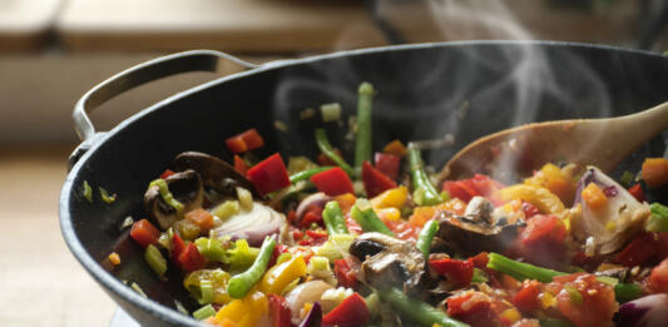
Along the camera's viewing axis, the point at (483, 78) is fifty-nine centimetres out.
In the real scene, the red bell pepper piece at pixel (349, 312) and the yellow bell pepper piece at pixel (533, 197) are separated by thirteen centimetres, point to point.
The camera is separated from the chopped tomato at pixel (544, 241) by forty-nine centimetres.
Measured from the camera, the red bell pepper piece at pixel (349, 312) is forty-four centimetres away.
The estimated depth of the yellow bell pepper piece at pixel (533, 197) from the camera is fifty-two centimetres.
Measured point to point, the chopped tomato at pixel (544, 241) and the sliced mushroom at pixel (476, 229) are three centimetres apart.
